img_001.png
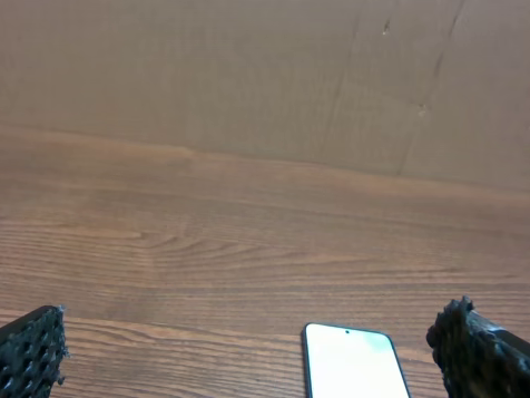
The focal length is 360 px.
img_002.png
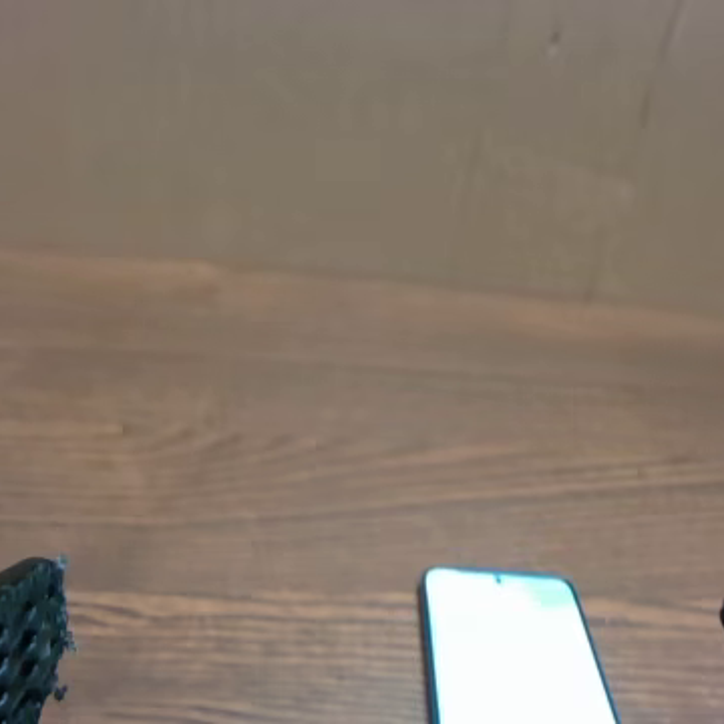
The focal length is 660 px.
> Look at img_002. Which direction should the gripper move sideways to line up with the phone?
Right.
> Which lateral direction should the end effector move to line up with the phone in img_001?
Right.
